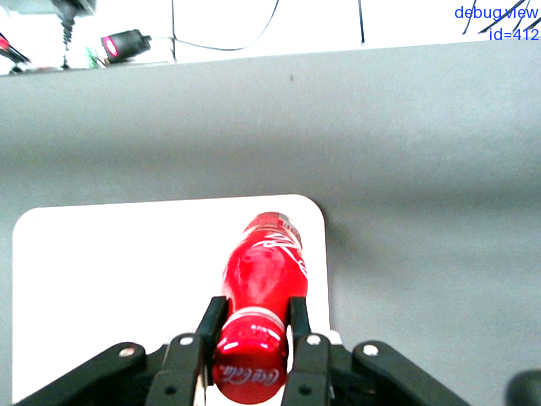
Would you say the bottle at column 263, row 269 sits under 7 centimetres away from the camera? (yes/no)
No
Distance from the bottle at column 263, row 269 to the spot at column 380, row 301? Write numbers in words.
Twenty-five centimetres
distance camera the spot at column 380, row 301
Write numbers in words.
Thirty-seven centimetres
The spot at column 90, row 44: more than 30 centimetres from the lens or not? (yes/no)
Yes
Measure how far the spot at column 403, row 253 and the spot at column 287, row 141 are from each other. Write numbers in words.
Nineteen centimetres
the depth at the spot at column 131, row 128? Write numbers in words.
Forty centimetres
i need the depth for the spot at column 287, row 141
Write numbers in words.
Thirty-nine centimetres
